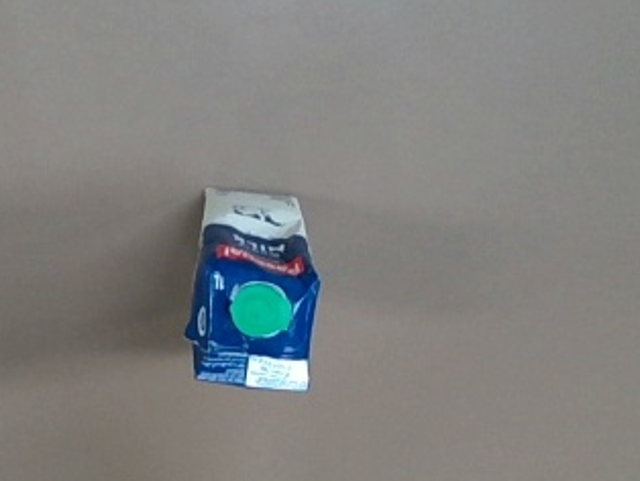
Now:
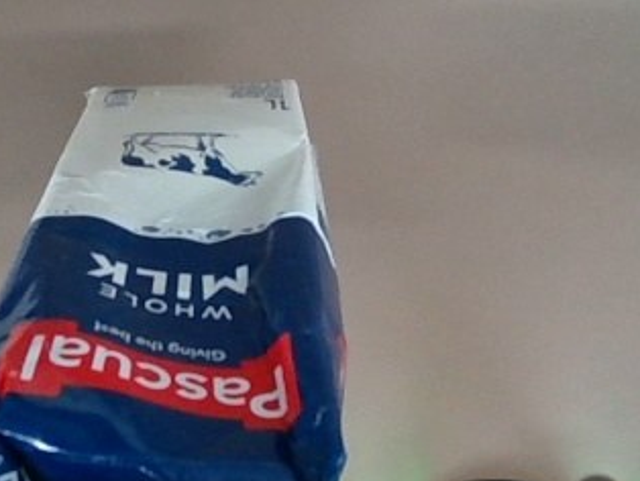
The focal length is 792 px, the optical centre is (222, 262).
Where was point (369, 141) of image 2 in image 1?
[25, 327]
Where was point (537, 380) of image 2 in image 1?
out of view
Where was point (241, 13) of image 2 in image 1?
out of view
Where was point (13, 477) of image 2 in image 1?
moved
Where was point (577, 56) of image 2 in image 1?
[157, 252]
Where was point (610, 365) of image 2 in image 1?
out of view
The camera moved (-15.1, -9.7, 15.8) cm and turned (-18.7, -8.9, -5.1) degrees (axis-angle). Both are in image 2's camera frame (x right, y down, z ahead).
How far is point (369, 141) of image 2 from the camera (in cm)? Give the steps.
Match in image 1: (25, 327)
Lens distortion: small
Without the rotation = (25, 327) rotated by (18.7, 8.9, 5.1) degrees = (155, 53)
Disparity in x = 155 − 369 = -214 px
Pixels from centre = 155 − 222 = -67 px
Depth = (focal length × move right − pixels from centre × move ahead) ÷ disparity = (792 × (-15.1) − (-67) × 15.8) ÷ (-214) = (-11959.2 − (-1058.6)) ÷ (-214) = -10900.6 ÷ (-214) = 50.9 cm
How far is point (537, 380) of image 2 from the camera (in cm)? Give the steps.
Match in image 1: out of view, so can't triangulate
Estimated depth ≈ 59.2 cm
